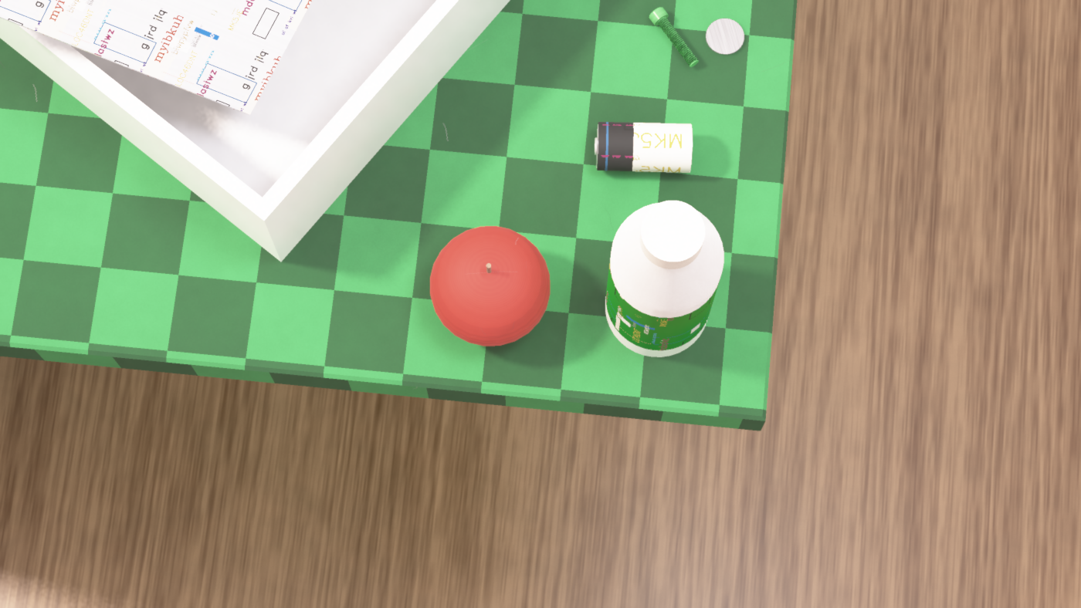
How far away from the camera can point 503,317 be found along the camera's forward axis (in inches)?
43.34

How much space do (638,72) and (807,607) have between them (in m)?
0.822

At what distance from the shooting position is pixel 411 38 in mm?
1112

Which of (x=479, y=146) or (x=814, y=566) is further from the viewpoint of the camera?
(x=814, y=566)

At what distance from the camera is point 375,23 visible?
119.1cm

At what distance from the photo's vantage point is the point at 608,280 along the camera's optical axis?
1.094 meters

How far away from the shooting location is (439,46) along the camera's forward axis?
1.143 m

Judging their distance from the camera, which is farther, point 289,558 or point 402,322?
point 289,558

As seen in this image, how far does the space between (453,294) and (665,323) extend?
109 millimetres

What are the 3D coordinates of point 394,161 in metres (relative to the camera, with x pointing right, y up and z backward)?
(-0.078, 0.077, -1.174)

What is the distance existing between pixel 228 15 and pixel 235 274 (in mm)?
144

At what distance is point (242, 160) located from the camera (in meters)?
1.170

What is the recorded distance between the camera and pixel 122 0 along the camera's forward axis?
1.077m

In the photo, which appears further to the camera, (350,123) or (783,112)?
(783,112)

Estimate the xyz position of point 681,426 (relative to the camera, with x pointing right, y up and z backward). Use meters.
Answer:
(0.125, -0.108, -1.930)

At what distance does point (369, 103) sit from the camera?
3.625ft

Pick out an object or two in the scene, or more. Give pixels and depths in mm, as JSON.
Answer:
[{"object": "bolt", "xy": [672, 35], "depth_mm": 1185}, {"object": "bottle", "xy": [662, 278], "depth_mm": 1036}]

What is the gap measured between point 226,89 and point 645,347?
0.253 meters
